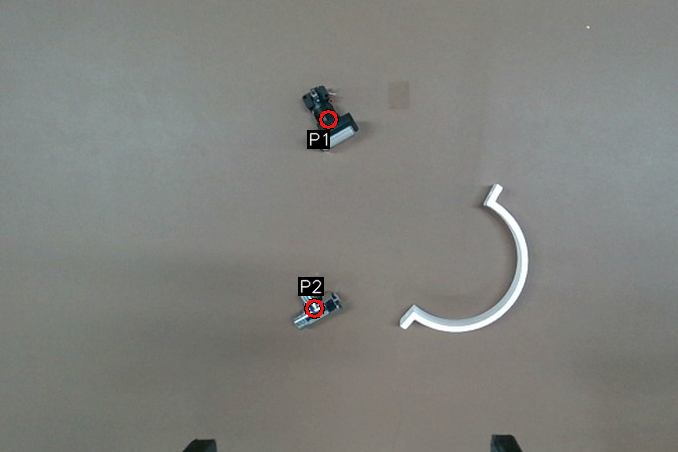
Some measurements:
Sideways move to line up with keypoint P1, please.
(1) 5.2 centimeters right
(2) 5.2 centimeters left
2
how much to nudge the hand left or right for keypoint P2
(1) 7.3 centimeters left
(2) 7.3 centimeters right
1
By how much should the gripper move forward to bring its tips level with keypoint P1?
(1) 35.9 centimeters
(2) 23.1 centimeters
1
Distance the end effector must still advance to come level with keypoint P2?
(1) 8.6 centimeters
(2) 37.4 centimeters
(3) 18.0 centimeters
2
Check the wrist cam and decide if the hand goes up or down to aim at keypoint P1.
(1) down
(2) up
2
